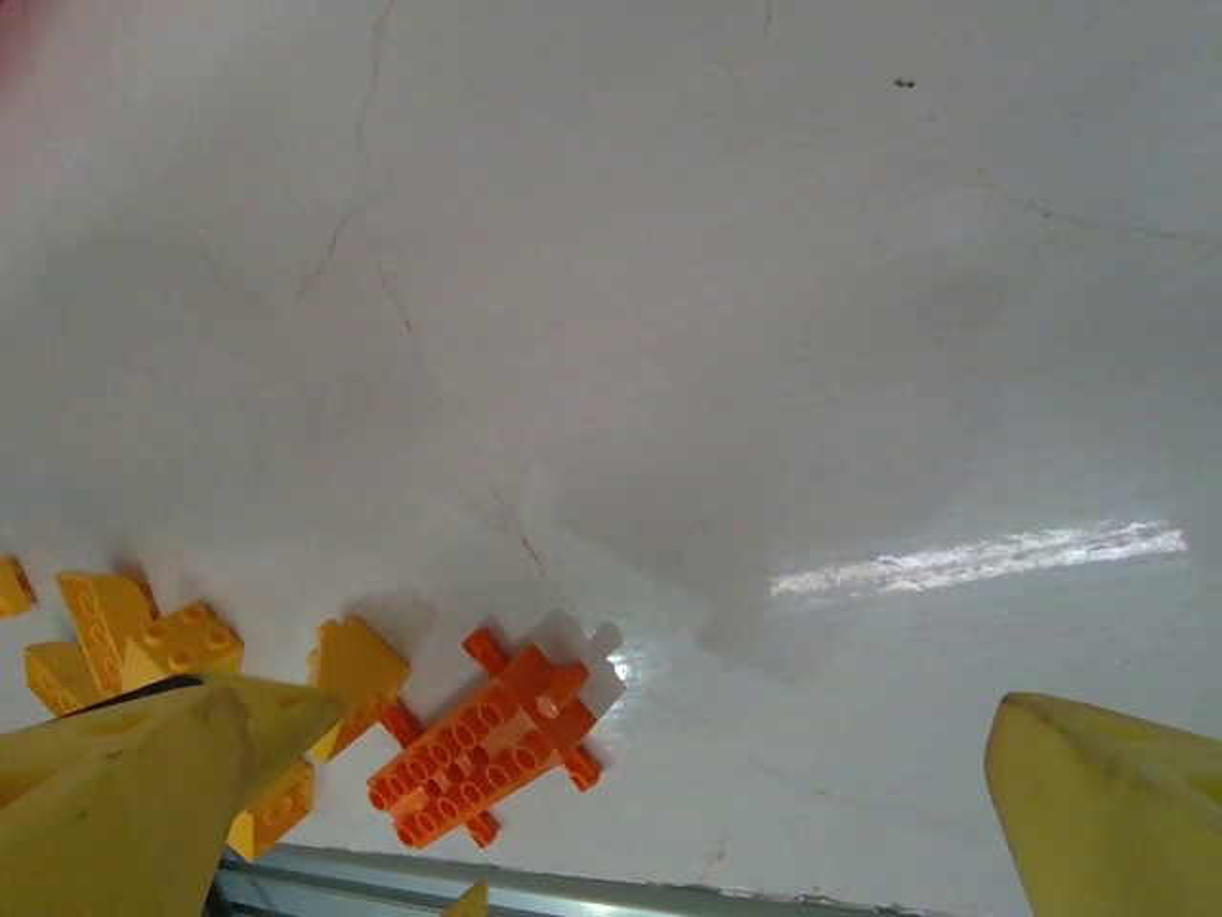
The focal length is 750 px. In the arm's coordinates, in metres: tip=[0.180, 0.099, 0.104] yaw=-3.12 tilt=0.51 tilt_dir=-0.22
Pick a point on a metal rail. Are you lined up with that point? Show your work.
Metal rail: pixel (392, 887)
Spot straight below the gripper: (811, 483)
Error right in the picture ≈ -0.163 m
Error up in the picture ≈ -0.226 m
Picture right, in the arm's axes = (cos(yaw), sin(yaw)) = (cos(-3.12), sin(-3.12)) = (-1.000, -0.022)
Picture up, in the arm's axes = (-sin(yaw), cos(yaw)) = (0.022, -1.000)
Move = error right × picture right + error up × picture up = -0.163 × (-1.000, -0.022) + (-0.226) × (0.022, -1.000) = (0.158, 0.230) m
New position = tip + move = (0.180, 0.099) + (0.158, 0.230) = (0.338, 0.329) m
Distance to move = √(0.158² + 0.230²) = 0.279 m
Lined up (within 0.02 m)? 0.279 ≥ 0.02, so no
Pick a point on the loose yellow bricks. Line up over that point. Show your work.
Loose yellow bricks: pixel (163, 640)
Spot straight below the gripper: (811, 483)
Error right in the picture ≈ -0.245 m
Error up in the picture ≈ -0.110 m
Picture right, in the arm's axes = (cos(yaw), sin(yaw)) = (cos(-3.12), sin(-3.12)) = (-1.000, -0.022)
Picture up, in the arm's axes = (-sin(yaw), cos(yaw)) = (0.022, -1.000)
Move = error right × picture right + error up × picture up = -0.245 × (-1.000, -0.022) + (-0.110) × (0.022, -1.000) = (0.243, 0.115) m
New position = tip + move = (0.180, 0.099) + (0.243, 0.115) = (0.423, 0.214) m
Distance to move = √(0.243² + 0.115²) = 0.269 m
Lined up already (within 0.02 m)? 0.269 ≥ 0.02, so no
